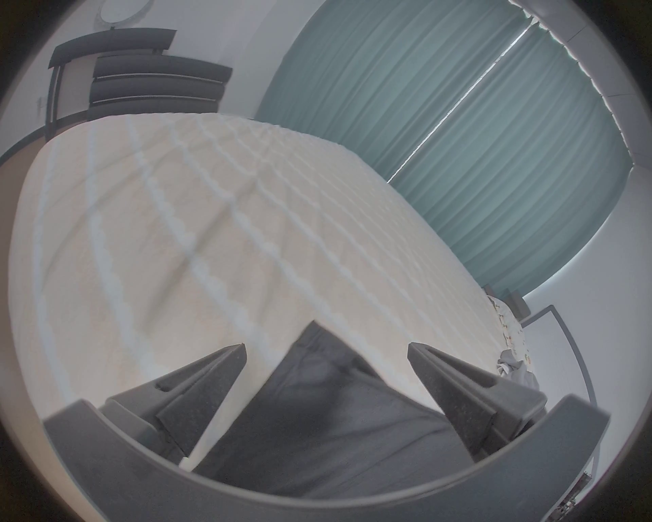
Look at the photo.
* **depth of the spot at pixel x=363, y=159 (centimeters):** 137
* **the spot at pixel x=291, y=360 range from camera (centimeters):** 14
* **deeper of the spot at pixel x=335, y=162 and the spot at pixel x=291, y=383:** spot at pixel x=335, y=162
* **the spot at pixel x=305, y=126 depth from viewpoint (centimeters):** 147
